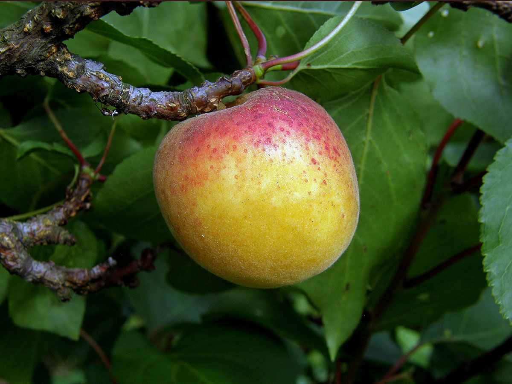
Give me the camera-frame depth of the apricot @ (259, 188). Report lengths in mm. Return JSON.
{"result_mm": 139}
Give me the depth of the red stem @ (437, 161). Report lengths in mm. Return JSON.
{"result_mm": 207}
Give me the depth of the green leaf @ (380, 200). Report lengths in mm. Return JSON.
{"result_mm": 182}
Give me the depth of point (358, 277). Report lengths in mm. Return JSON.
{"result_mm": 181}
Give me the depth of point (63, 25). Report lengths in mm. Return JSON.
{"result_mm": 139}
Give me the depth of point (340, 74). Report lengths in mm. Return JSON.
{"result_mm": 161}
